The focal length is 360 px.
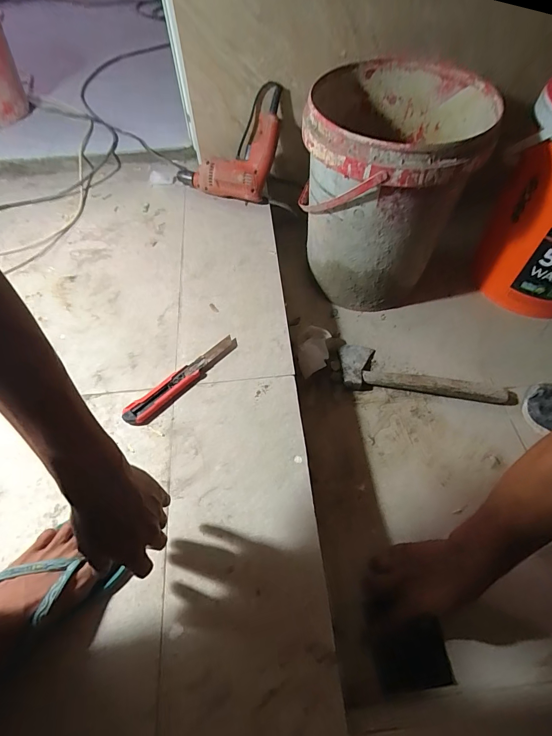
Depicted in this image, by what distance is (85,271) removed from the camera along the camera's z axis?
2.443 feet

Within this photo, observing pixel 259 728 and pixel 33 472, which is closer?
pixel 259 728

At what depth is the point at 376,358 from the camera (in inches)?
30.16

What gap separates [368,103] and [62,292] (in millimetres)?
737

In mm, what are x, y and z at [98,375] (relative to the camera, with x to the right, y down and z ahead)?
(-296, 12, 600)

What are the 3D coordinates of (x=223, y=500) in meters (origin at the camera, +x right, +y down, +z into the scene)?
(-0.072, 0.181, 0.490)

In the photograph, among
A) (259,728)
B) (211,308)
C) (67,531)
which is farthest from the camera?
(211,308)

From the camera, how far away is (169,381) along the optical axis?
1.897ft

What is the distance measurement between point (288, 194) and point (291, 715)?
106.6cm

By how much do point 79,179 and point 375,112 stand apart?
71.5 cm

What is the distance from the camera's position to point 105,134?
1004mm

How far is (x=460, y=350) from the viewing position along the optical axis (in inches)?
30.82

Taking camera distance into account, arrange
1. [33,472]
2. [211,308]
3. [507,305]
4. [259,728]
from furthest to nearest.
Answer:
[507,305], [211,308], [33,472], [259,728]

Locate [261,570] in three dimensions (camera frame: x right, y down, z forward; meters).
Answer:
(-0.018, 0.250, 0.443)

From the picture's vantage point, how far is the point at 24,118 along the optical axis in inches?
39.79

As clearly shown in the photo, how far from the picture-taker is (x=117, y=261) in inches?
29.67

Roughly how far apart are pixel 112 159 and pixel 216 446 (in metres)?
0.852

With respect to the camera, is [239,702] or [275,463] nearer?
[239,702]

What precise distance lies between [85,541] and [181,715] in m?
0.226

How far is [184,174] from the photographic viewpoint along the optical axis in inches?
34.86

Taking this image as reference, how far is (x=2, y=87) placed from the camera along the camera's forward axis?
95.9cm

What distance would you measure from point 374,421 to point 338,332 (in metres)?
0.225
